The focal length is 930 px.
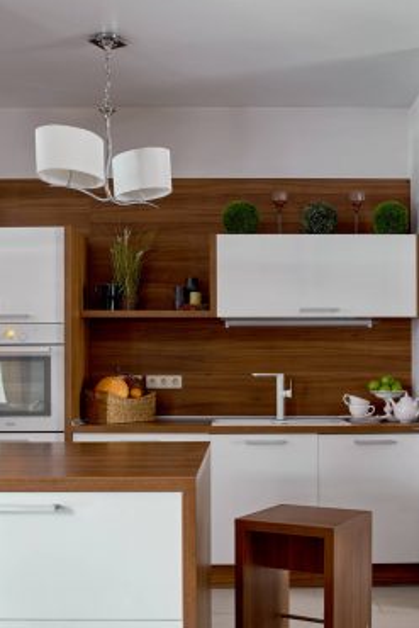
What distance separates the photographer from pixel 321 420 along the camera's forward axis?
5.44 meters

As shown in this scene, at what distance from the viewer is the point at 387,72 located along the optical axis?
4991 mm

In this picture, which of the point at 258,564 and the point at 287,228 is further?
the point at 287,228

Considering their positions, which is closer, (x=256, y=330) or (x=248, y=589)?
(x=248, y=589)

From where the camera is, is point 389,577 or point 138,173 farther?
point 389,577

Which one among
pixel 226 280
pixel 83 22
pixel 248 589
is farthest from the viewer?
pixel 226 280

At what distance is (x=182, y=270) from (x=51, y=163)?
231 cm

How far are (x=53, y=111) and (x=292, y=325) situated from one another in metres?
1.92

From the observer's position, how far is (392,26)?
436cm

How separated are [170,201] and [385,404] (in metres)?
1.77

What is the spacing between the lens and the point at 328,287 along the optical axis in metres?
5.25

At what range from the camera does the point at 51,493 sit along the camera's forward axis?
2.55m

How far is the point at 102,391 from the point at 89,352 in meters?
0.46

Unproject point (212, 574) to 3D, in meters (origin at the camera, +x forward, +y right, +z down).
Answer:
(5.02, 0.02, 1.42)

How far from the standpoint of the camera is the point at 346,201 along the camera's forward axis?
5.63 m

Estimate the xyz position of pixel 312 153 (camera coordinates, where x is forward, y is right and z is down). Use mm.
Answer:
(5674, 625, -962)

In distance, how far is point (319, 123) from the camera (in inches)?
224

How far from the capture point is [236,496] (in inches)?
197

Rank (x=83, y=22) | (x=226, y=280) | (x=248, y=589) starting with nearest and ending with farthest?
(x=248, y=589), (x=83, y=22), (x=226, y=280)

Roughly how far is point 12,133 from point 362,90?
2.07 metres

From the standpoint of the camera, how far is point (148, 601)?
2.50 m

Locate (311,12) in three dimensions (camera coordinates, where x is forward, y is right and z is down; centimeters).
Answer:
(420, 45, -132)

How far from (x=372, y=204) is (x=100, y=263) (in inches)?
66.2
